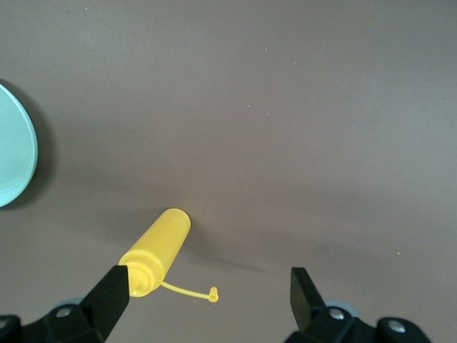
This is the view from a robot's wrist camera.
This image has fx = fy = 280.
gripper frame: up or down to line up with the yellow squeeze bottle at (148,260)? Down.
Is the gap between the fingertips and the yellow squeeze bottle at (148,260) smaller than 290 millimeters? Yes.
